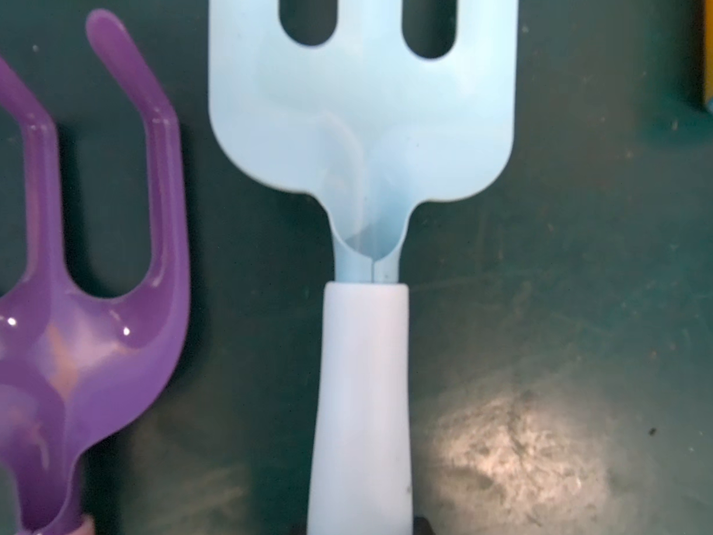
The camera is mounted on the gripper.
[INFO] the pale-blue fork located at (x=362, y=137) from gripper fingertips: 8.4 centimeters
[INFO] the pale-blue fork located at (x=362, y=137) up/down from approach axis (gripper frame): up 7.6 centimeters
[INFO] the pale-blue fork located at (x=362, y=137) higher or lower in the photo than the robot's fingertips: higher
